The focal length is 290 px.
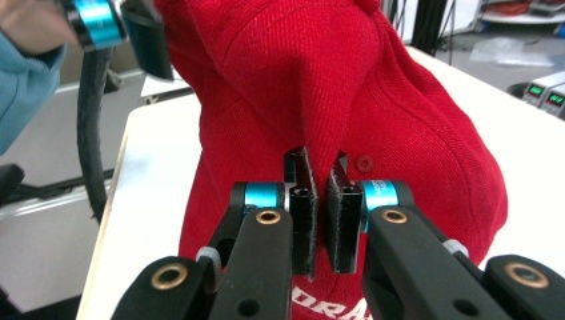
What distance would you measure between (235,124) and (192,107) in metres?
0.390

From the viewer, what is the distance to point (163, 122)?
462 millimetres

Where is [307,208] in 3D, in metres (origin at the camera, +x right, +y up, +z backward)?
(0.007, -0.014, -0.081)

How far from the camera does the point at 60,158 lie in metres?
1.697

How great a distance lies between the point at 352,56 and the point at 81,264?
141.3 cm

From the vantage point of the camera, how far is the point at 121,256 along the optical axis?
0.276 meters

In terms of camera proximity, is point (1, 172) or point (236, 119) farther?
point (1, 172)

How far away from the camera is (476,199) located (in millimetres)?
110

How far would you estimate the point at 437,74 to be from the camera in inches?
19.19

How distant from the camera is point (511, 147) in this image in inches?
12.96

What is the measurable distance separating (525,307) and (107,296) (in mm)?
292

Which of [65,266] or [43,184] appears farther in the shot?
[43,184]

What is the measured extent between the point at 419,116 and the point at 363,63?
33 mm

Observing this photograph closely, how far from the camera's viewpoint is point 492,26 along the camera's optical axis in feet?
8.033

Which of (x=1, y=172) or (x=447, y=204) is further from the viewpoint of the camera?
(x=1, y=172)

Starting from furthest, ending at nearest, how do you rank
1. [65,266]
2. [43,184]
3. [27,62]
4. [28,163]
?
[28,163], [43,184], [65,266], [27,62]

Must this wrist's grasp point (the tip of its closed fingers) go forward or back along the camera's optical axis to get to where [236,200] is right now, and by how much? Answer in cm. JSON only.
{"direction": "back", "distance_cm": 2.9}

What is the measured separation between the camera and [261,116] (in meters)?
0.120

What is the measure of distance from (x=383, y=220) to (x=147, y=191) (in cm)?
32.9

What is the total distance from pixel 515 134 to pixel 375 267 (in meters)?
0.382

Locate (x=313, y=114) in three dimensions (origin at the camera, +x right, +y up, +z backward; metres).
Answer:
(0.010, 0.015, -0.095)

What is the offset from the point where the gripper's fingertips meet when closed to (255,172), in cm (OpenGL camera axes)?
(-2.1, 0.1, -1.8)

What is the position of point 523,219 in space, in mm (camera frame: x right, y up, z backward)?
(214, -53, -256)

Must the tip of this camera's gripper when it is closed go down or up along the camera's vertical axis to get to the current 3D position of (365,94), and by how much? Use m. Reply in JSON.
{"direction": "up", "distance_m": 0.034}

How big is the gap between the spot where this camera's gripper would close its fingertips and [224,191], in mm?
46

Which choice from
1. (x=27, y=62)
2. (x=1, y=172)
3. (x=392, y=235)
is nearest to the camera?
(x=392, y=235)

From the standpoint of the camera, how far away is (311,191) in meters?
0.083
